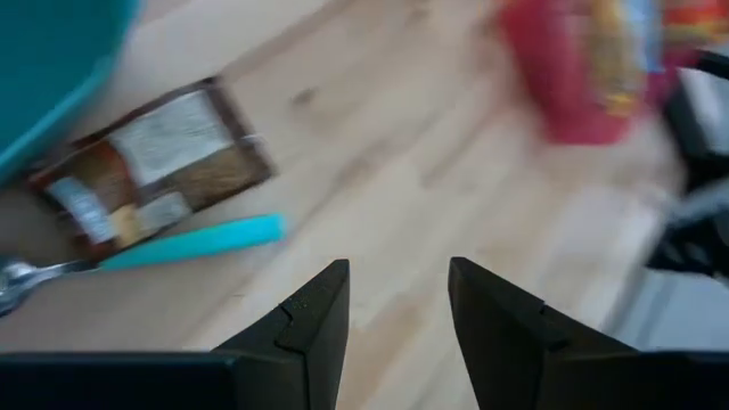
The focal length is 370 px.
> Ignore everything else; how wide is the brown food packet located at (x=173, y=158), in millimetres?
roughly 67 millimetres
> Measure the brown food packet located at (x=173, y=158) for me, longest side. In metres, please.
roughly 0.117 metres
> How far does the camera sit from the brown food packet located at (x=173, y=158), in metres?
roughly 0.226 metres
